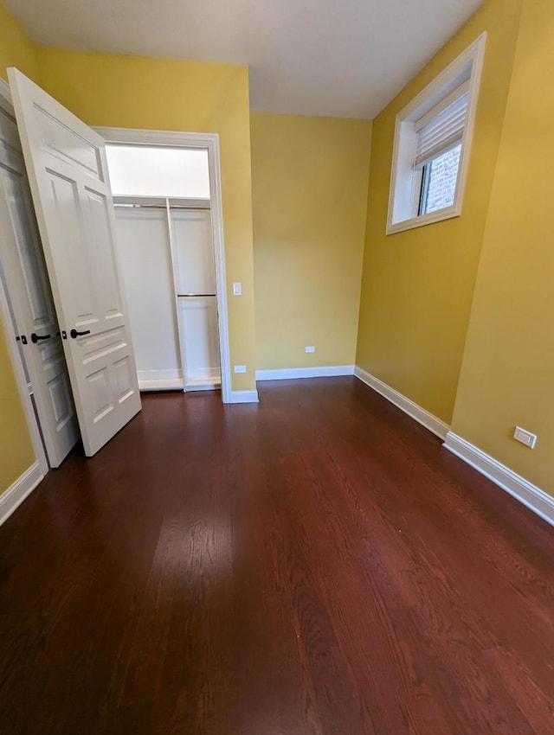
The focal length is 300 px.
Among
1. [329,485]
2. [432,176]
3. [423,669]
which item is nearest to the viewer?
[423,669]

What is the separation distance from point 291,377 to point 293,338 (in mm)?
514

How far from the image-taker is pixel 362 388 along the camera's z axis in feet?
11.9

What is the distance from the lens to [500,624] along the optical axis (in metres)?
1.17

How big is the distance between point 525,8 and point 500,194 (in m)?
0.90

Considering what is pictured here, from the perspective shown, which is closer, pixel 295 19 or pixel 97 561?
pixel 97 561

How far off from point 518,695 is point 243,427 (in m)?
2.09

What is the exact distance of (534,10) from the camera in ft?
5.18

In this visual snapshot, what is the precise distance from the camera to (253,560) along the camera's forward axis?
4.66 feet

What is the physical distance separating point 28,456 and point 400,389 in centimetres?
306

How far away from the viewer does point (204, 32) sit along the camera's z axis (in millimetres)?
2084

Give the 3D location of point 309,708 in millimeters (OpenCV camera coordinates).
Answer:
(99, 1046, 929)

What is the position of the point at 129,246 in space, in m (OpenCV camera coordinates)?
(-1.61, -1.32, 3.30)

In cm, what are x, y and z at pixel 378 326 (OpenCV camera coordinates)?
(115, -47, 344)

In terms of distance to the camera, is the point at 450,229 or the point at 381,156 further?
the point at 381,156

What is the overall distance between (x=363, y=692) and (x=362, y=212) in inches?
155

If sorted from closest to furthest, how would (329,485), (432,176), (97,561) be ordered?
(97,561)
(329,485)
(432,176)

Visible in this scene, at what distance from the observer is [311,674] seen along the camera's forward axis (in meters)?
1.01

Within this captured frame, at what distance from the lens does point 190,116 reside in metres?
2.47

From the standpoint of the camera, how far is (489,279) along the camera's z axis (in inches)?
76.2

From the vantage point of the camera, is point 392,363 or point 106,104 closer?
point 106,104

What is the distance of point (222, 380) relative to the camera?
3.13m

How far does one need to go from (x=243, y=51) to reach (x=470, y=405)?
310 cm
